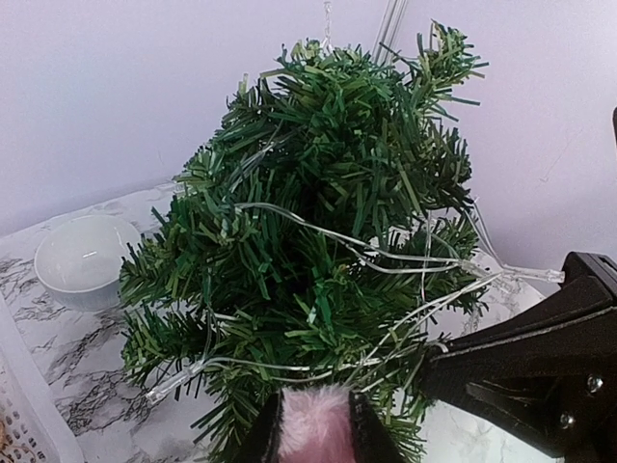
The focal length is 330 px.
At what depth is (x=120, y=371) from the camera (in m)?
0.25

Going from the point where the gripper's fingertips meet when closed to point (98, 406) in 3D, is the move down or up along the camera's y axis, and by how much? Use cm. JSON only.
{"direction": "down", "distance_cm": 9.6}

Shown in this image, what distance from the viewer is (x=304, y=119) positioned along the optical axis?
0.12 metres

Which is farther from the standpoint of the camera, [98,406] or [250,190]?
[98,406]

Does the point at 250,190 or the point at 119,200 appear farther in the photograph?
the point at 119,200

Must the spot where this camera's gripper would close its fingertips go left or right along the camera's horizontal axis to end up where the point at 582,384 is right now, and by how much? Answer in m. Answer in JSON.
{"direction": "right", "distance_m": 0.096}

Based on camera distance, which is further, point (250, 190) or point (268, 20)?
point (268, 20)

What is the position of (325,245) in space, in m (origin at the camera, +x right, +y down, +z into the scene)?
(0.004, 0.002, 0.110)

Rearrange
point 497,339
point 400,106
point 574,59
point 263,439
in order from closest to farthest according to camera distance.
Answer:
point 263,439, point 497,339, point 400,106, point 574,59

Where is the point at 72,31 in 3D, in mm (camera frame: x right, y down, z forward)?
(-299, -255, 267)

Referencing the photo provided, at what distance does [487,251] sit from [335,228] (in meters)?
0.65

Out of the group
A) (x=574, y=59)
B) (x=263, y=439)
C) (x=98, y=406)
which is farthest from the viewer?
(x=574, y=59)

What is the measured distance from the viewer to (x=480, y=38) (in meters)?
0.52

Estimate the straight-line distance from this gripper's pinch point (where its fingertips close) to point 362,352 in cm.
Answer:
2.5

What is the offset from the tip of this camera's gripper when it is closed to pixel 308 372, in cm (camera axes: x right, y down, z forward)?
(-0.3, -0.7, 1.1)

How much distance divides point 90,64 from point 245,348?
0.43 m

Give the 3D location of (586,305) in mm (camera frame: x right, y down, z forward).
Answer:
(98, 24, 87)

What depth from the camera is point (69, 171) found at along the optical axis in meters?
0.37

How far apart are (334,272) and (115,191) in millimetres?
478

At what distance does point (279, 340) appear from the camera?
107mm

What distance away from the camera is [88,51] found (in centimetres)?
29.9

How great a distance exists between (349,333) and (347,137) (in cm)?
6.9

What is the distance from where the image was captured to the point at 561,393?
0.09 m

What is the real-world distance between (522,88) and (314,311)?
2.137 ft

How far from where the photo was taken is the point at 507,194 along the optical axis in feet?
1.94

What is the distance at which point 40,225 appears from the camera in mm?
353

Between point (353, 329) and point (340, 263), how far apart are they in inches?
0.93
